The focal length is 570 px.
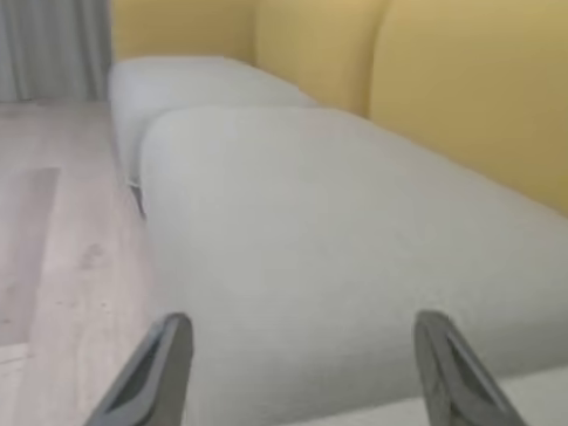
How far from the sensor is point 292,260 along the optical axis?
0.638 metres

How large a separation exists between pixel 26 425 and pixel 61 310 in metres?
0.361

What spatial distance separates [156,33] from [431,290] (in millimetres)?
2275

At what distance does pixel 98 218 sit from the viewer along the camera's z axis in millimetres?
1692

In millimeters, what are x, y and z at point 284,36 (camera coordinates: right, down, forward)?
(2, -650, 2228)

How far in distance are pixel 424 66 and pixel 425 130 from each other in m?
0.145

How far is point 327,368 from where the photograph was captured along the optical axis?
505mm

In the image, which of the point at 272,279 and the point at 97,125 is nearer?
the point at 272,279

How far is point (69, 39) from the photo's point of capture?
129.55 inches

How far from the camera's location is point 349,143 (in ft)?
3.640

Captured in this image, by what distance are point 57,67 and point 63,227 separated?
6.561ft

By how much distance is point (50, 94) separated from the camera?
3340mm

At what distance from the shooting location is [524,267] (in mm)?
640

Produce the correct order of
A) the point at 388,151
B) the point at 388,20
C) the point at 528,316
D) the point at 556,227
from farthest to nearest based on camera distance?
the point at 388,20 > the point at 388,151 > the point at 556,227 > the point at 528,316

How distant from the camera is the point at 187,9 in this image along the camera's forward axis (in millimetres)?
2566

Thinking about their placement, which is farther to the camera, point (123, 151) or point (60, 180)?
point (60, 180)

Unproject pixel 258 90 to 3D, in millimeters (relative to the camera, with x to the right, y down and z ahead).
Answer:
(-73, -348, 1708)

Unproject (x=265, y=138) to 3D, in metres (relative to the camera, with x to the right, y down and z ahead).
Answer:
(-0.035, -0.138, 1.114)

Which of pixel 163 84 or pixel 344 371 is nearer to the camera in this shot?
pixel 344 371

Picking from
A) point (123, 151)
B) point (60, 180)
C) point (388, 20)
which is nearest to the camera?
point (388, 20)

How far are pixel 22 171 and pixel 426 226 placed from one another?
1763mm

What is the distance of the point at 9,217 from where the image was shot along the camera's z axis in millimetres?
1685

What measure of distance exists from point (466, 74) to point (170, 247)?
0.690 meters
